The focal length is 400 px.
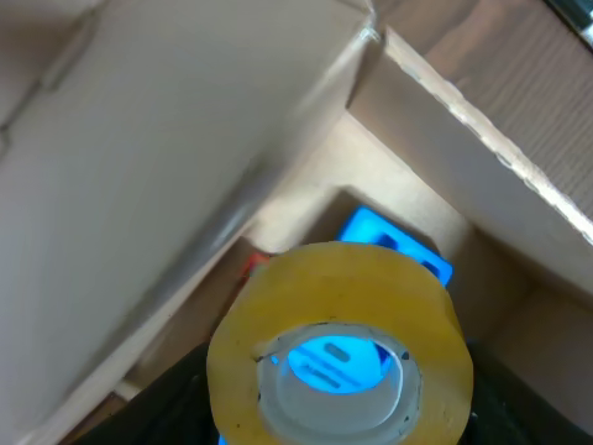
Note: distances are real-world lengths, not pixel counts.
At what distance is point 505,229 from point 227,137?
0.110 m

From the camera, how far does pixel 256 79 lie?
102 millimetres

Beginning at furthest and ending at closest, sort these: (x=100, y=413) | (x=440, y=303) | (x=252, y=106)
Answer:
(x=100, y=413) > (x=252, y=106) > (x=440, y=303)

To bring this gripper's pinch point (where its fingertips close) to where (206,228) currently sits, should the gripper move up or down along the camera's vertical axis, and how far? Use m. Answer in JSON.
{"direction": "up", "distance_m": 0.033}

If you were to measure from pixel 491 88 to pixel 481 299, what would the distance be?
0.104 m

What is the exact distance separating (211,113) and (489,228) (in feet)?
0.417

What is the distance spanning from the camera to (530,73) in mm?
183

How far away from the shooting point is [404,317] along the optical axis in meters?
0.075

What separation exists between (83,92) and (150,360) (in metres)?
0.127

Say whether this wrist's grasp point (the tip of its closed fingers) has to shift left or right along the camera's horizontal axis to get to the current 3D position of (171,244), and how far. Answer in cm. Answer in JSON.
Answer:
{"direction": "left", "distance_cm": 3.8}

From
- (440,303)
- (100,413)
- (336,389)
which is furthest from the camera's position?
(100,413)

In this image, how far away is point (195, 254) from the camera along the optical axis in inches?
3.93

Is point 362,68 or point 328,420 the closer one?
point 328,420

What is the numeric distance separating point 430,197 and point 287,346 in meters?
0.135

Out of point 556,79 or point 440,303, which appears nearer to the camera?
point 440,303

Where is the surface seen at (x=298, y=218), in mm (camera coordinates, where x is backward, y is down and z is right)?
(-194, -2, 1)

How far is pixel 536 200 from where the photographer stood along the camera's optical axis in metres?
0.096

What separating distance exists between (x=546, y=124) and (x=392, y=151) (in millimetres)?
78

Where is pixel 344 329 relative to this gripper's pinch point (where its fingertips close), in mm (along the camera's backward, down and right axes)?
(17, -13, 2)

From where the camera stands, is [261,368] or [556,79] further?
[556,79]

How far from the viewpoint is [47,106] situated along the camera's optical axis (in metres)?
0.168

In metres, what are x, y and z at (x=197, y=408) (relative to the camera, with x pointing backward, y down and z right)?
(-0.079, 0.036, -0.019)

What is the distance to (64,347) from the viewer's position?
4.25 inches

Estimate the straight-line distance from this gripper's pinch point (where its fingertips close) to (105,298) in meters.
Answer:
0.059

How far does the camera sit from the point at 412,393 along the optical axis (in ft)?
0.262

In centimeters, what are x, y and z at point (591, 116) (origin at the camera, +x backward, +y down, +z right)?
(-18.4, -5.2, 14.5)

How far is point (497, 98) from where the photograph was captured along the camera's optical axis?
18.5 cm
